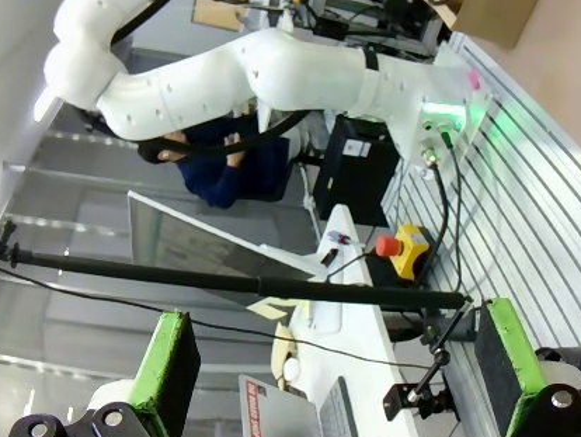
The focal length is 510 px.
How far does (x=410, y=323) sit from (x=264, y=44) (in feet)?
1.91

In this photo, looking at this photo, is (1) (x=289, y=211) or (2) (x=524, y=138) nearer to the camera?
(2) (x=524, y=138)

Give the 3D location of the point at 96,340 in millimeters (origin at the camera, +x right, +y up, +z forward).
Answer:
(-1174, -747, 2898)

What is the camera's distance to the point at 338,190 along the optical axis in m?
2.43

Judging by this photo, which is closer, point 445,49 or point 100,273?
point 100,273

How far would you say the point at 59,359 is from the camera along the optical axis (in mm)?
2710

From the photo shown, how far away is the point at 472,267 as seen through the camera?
0.81 meters

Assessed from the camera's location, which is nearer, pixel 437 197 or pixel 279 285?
pixel 279 285

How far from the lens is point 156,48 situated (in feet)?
16.60

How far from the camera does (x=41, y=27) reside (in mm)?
3616

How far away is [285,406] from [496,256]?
592 mm

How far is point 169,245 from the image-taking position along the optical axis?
36.64 inches

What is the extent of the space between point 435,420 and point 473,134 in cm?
48.8

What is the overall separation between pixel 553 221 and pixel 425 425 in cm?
39.1

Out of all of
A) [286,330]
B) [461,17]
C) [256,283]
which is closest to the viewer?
[461,17]

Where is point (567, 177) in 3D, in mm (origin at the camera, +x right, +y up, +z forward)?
(371, 51, 616)

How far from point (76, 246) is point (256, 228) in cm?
138.3

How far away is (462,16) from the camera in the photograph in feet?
1.63

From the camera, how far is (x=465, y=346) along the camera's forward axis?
2.566 ft

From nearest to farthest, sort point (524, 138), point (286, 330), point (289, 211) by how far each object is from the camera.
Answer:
point (524, 138) → point (286, 330) → point (289, 211)

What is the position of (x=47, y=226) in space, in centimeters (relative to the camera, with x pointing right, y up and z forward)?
(-184.1, -8.2, 358.4)

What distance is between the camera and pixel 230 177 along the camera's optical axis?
2.93 meters

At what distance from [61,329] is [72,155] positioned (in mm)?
1822
